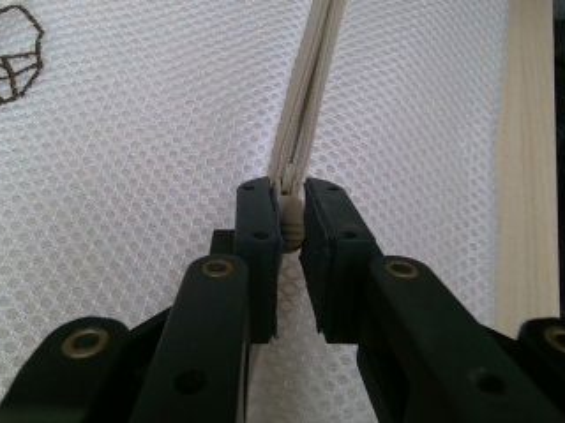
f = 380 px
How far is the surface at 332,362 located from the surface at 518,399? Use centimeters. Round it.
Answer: 8 centimeters
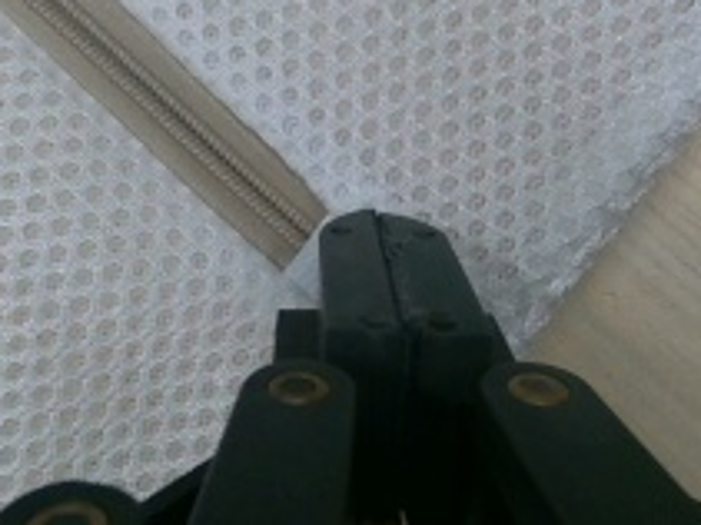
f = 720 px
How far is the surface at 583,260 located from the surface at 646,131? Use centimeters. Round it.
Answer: 2 centimeters
